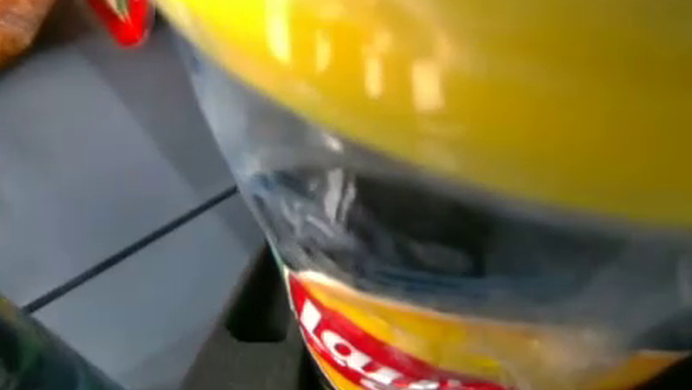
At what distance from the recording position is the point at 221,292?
28.3 cm

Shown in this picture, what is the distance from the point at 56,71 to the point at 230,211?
0.585 ft

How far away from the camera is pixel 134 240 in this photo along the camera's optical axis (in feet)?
0.999

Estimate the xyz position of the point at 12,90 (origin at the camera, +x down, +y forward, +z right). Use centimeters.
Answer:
(-6.9, 38.1, -21.8)

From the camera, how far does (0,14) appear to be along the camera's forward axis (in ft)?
1.216

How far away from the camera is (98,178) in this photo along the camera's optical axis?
332 mm

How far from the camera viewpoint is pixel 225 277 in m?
0.288

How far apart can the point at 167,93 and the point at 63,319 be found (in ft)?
0.535

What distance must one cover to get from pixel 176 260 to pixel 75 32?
8.76 inches

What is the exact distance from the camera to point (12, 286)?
289mm

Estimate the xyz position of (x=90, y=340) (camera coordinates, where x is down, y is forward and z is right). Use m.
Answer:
(0.068, 0.268, -0.119)

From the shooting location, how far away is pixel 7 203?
0.322m

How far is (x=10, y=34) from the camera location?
1.262 feet

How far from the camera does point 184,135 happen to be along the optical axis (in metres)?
0.352

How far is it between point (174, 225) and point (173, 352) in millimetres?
75

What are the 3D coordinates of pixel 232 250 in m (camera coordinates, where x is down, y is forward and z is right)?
(0.030, 0.299, -0.060)
